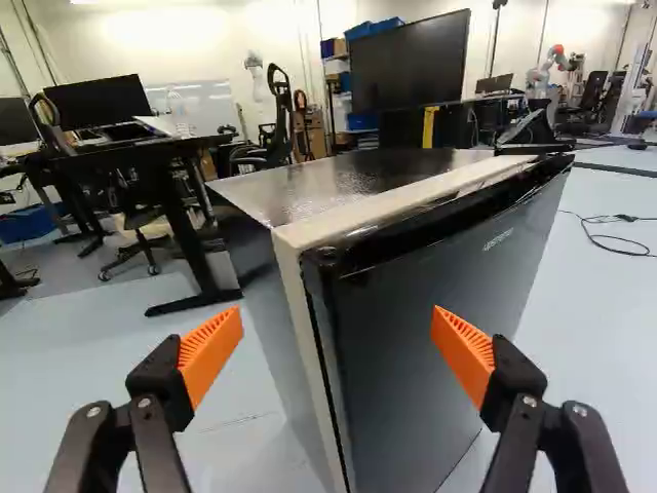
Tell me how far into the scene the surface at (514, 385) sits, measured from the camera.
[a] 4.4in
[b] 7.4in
[a]

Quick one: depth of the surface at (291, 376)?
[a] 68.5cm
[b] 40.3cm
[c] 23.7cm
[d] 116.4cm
[b]

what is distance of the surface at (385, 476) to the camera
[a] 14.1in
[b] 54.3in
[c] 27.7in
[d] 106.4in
[a]

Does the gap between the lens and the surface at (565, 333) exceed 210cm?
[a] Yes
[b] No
[b]

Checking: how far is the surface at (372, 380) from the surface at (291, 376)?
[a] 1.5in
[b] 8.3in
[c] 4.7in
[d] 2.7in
[b]

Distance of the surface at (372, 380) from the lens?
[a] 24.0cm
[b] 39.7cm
[a]

